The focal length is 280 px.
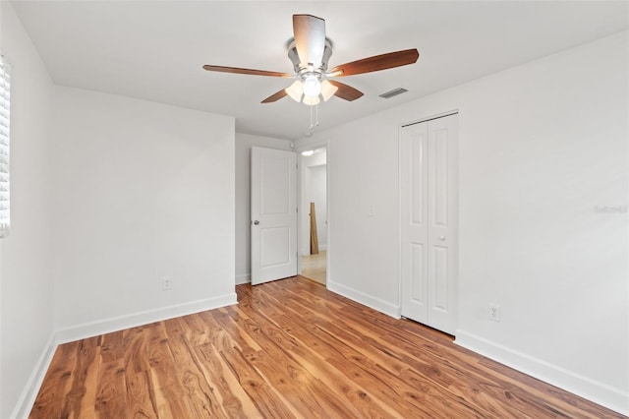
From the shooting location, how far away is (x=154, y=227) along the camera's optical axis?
296 centimetres

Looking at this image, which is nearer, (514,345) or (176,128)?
(514,345)

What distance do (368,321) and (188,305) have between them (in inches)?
78.7

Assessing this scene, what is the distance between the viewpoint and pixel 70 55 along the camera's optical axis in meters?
1.98

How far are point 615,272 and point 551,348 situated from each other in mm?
666

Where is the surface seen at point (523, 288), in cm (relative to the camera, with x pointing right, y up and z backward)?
(158, -60, -212)

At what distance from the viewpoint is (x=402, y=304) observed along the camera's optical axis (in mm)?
3041

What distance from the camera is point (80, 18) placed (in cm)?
157

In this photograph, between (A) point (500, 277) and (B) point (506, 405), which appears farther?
(A) point (500, 277)

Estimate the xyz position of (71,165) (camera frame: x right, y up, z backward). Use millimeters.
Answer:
(-2213, 398, -2547)

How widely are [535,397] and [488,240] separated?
108cm

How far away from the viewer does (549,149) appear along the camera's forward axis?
6.49ft

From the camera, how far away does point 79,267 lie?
2590 millimetres

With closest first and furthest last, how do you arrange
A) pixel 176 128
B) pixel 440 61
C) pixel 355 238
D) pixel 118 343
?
pixel 440 61 → pixel 118 343 → pixel 176 128 → pixel 355 238

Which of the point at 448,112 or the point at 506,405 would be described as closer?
the point at 506,405

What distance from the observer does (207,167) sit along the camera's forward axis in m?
3.27

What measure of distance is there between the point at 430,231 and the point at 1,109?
3090 millimetres

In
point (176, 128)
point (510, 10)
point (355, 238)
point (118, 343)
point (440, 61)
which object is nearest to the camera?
point (510, 10)

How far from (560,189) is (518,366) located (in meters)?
1.34

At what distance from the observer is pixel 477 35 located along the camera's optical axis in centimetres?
173

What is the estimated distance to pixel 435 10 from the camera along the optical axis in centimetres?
150

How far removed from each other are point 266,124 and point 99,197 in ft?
6.66

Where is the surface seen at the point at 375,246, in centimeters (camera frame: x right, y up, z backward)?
(73, -44, -333)
